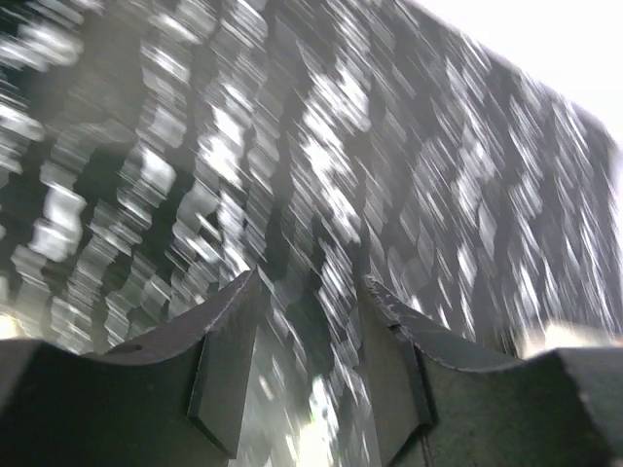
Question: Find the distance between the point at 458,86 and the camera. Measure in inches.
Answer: about 20.8 inches

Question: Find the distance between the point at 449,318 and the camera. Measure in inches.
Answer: about 17.5 inches

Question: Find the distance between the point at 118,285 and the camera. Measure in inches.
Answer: about 11.5 inches

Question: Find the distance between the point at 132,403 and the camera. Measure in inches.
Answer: about 2.1 inches

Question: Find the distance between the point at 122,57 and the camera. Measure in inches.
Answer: about 12.7 inches

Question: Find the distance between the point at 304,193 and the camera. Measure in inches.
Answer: about 15.1 inches

